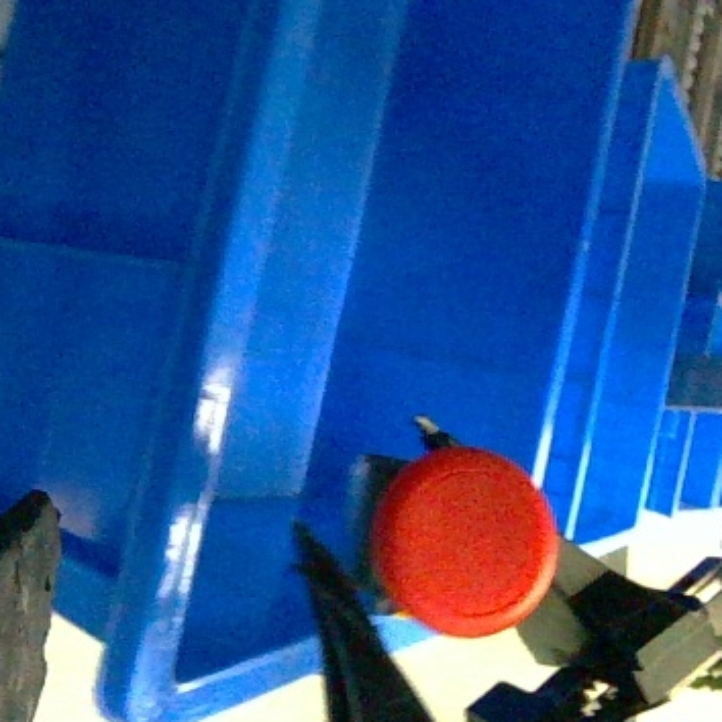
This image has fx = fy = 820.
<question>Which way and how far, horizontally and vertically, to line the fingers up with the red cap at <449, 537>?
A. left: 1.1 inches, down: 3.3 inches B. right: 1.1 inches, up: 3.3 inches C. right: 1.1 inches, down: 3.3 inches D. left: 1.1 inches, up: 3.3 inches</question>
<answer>C</answer>
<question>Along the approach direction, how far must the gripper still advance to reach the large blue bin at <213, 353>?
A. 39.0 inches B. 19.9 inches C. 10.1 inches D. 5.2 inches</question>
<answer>D</answer>
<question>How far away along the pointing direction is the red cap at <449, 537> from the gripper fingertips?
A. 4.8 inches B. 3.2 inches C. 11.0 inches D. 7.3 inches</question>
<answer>B</answer>
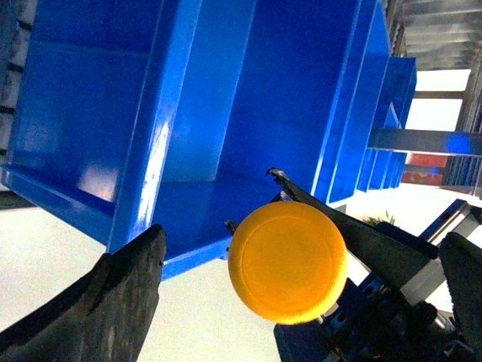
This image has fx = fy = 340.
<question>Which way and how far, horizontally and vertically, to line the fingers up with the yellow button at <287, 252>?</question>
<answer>Left: 0.1 inches, down: 0.4 inches</answer>
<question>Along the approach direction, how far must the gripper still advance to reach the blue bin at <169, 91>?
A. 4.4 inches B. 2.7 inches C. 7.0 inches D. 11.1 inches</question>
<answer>A</answer>
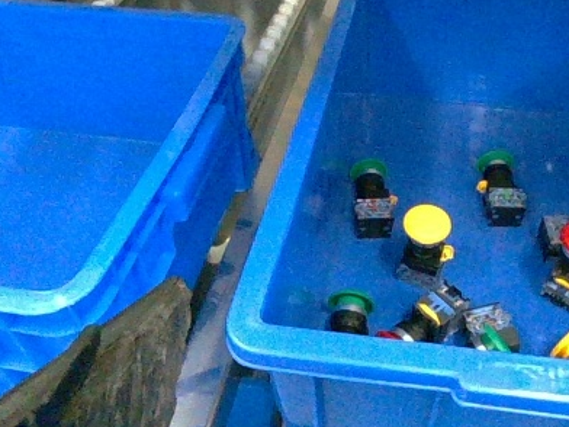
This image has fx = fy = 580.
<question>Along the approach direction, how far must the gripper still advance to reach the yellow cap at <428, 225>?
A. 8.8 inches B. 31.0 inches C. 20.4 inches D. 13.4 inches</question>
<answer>D</answer>
